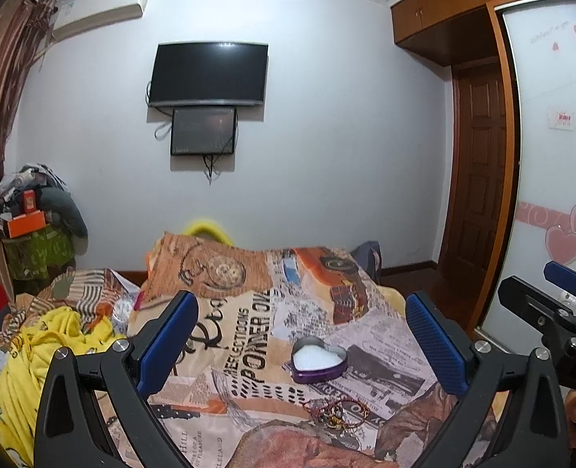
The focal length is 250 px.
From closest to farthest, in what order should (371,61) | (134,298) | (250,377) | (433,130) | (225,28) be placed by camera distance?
(250,377), (134,298), (225,28), (371,61), (433,130)

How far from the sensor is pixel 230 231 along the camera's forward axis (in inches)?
62.65

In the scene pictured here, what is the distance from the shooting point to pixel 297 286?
0.79m

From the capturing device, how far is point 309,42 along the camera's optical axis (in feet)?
4.41

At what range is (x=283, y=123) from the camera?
148.3 centimetres

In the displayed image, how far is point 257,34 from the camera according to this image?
125.2 cm

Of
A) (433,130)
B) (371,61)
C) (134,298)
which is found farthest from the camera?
(433,130)

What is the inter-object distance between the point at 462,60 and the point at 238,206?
7.457 feet

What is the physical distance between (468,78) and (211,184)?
2.31m

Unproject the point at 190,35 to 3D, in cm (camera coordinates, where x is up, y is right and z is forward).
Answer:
(128.7, -67.2, 114.1)

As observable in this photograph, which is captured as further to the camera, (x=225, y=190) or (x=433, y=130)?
(x=433, y=130)

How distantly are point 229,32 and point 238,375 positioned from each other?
1797mm

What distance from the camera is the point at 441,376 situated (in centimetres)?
7.0

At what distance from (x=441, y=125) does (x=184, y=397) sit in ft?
8.19

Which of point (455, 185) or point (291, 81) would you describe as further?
point (455, 185)

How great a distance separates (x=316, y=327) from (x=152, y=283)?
50.5 cm

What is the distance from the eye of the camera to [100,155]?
121.4cm

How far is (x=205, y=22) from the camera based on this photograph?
1.13m

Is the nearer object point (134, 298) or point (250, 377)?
point (250, 377)

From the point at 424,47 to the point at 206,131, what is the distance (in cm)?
184.7

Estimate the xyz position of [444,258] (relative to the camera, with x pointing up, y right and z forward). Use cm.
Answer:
(-24.9, 147.5, 200.2)

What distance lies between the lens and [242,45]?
120.2cm

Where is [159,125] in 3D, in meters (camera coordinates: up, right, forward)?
(0.656, -0.812, 1.285)
